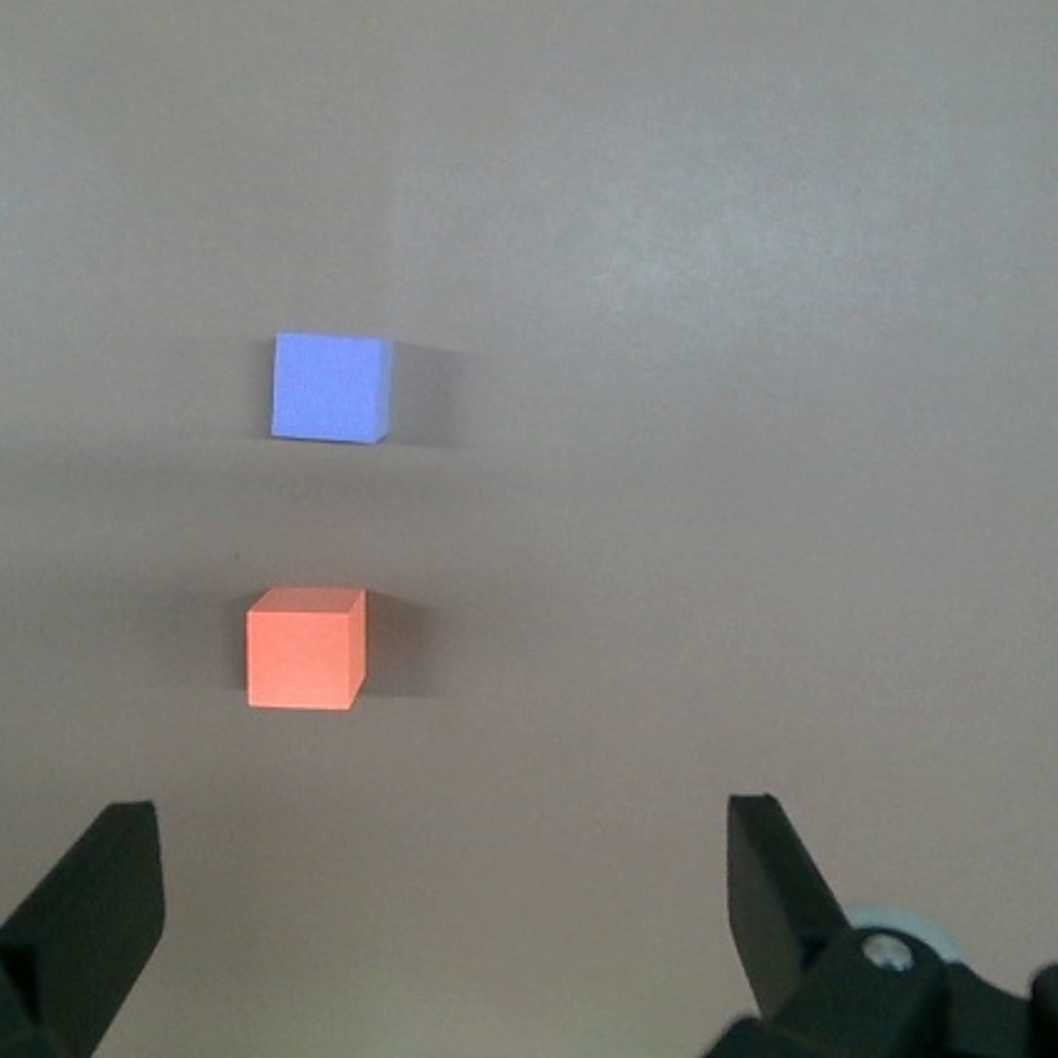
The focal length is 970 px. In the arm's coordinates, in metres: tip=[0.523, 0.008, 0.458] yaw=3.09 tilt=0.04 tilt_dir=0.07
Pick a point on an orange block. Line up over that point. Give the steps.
Orange block: at (307, 633)
Where the gripper would land: (513, 470)
Gap right in the image ≈ -0.123 m
Gap up in the image ≈ -0.090 m
Image right, in the arm's axes = (cos(yaw), sin(yaw)) = (cos(3.09), sin(3.09)) = (-0.999, 0.052)
Image up, in the arm's axes = (-sin(yaw), cos(yaw)) = (-0.052, -0.999)
Move = gap right * image right + gap up * image up = -0.123 * (-0.999, 0.052) + (-0.090) * (-0.052, -0.999) = (0.128, 0.084) m
Goal = tip + move = (0.523, 0.008) + (0.128, 0.084) = (0.651, 0.092) m
Length of the move = sqrt(0.128^2 + 0.084^2) = 0.153 m
Lined up before the move (within 0.02 m)? 0.153 >= 0.02, so no
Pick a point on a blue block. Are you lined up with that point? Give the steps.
Blue block: at (334, 379)
Where the gripper would land: (513, 470)
Gap right in the image ≈ -0.101 m
Gap up in the image ≈ 0.061 m
Image right, in the arm's axes = (cos(yaw), sin(yaw)) = (cos(3.09), sin(3.09)) = (-0.999, 0.052)
Image up, in the arm's axes = (-sin(yaw), cos(yaw)) = (-0.052, -0.999)
Move = gap right * image right + gap up * image up = -0.101 * (-0.999, 0.052) + 0.061 * (-0.052, -0.999) = (0.098, -0.066) m
Goal = tip + move = (0.523, 0.008) + (0.098, -0.066) = (0.621, -0.058) m
Length of the move = sqrt(0.098^2 + (-0.066)^2) = 0.118 m
Lined up (within 0.02 m)? 0.118 >= 0.02, so no
